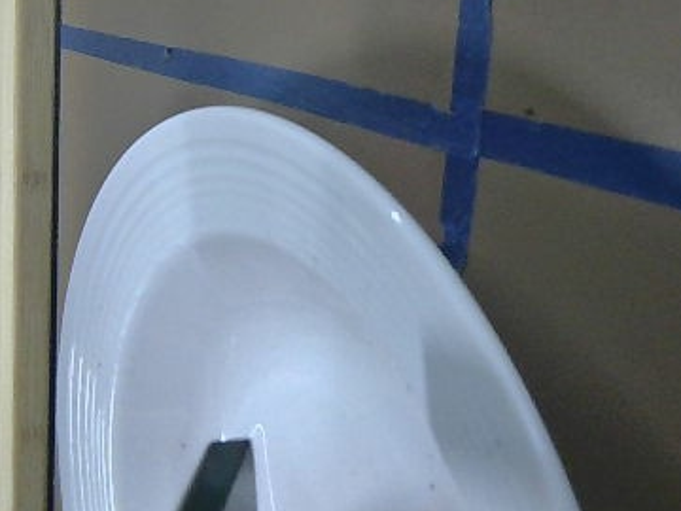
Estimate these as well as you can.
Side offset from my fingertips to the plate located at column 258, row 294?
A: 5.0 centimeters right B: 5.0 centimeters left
B
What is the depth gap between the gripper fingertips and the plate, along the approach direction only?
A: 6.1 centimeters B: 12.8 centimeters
A
